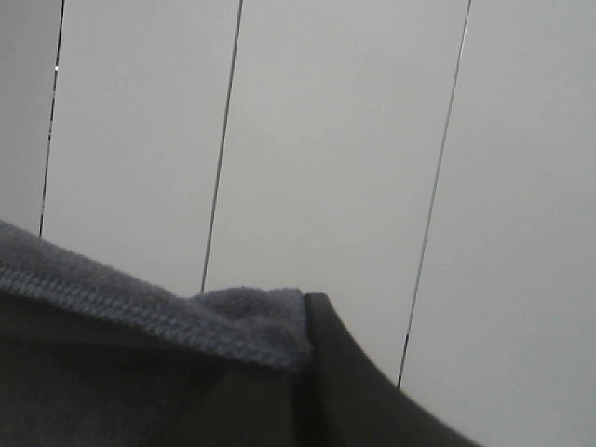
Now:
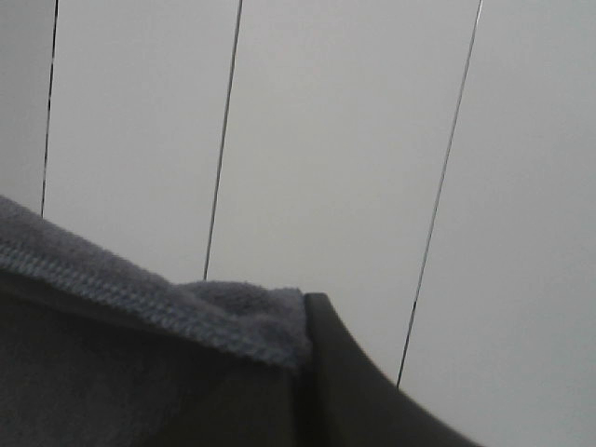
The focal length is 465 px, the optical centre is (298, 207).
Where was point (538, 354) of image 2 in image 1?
[523, 398]
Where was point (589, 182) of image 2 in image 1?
[563, 230]
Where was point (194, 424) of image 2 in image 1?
on the gripper
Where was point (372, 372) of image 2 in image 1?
on the gripper
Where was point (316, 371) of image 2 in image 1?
on the gripper
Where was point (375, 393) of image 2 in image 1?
on the gripper
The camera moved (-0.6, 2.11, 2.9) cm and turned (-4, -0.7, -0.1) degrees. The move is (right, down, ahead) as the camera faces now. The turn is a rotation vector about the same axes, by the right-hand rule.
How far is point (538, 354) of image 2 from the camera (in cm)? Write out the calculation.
Match in image 1: (523, 398)
Lens distortion: small
Corrected for the turn = (523, 398) rotated by (4, 0.7, 0.1) degrees = (524, 362)
Disparity in x = 524 − 538 = -14 px
Pixels from centre = 524 − 298 = 226 px
Depth = (focal length × move right − pixels from centre × move ahead) ÷ disparity = (465 × (-0.6) − 226 × 2.9) ÷ (-14) = (-279 − 655.4) ÷ (-14) = -934.4 ÷ (-14) = 66.7 cm
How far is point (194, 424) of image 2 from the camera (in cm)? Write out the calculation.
Match in image 1: it moves with the camera, so can't triangulate
Estimated depth ≈ 6.5 cm
